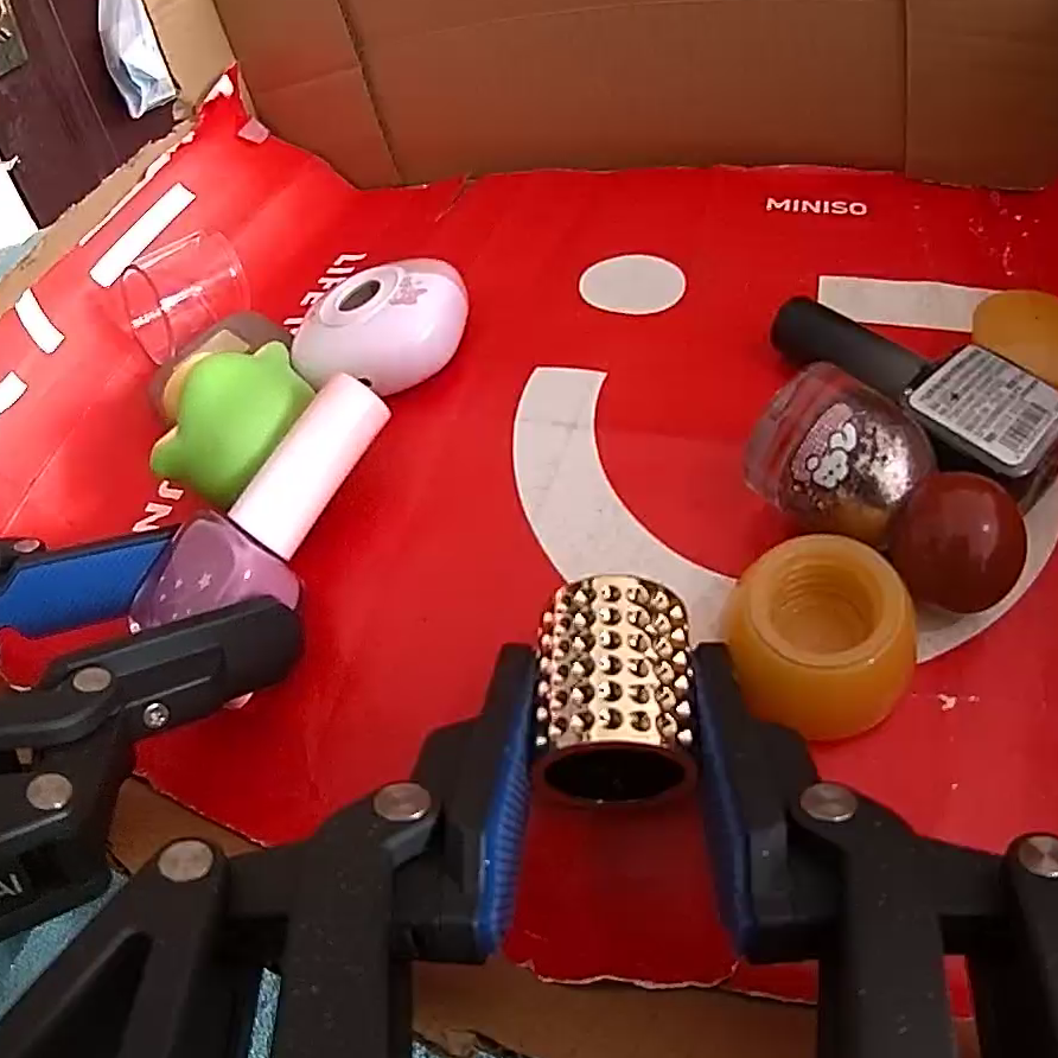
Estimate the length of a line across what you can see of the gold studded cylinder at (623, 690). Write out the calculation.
Physical size ≈ 2.3 cm
Edge pixels: (539, 690), (692, 690)
Apparent size = 692 - 539 = 153 px
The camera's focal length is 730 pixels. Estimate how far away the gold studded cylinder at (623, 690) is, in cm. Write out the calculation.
Depth = focal length × physical size / apparent size = 730 × 2.3 / 153 = 11.0 cm
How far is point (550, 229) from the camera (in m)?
0.24
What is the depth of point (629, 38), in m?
0.22
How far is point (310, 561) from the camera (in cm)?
16.2
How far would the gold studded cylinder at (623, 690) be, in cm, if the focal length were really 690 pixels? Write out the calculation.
Depth = focal length × physical size / apparent size = 690 × 2.3 / 153 = 10.4 cm
